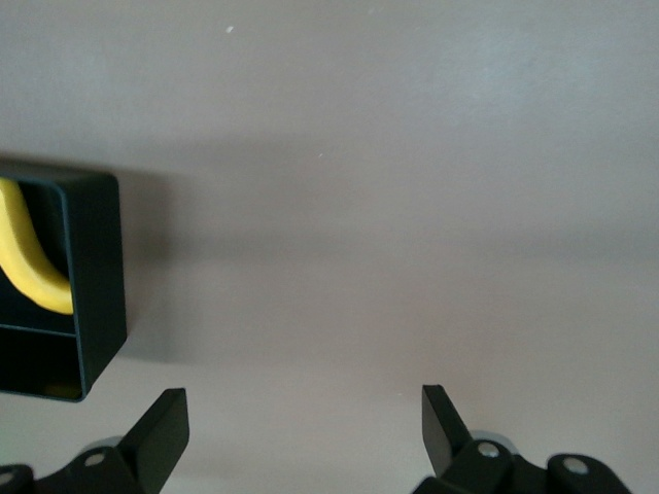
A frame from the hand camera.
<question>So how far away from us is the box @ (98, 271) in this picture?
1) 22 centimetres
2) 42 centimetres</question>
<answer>2</answer>
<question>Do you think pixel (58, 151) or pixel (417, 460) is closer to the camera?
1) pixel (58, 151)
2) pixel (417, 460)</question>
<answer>1</answer>
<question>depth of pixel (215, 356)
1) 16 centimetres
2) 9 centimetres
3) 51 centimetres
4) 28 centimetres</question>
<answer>3</answer>
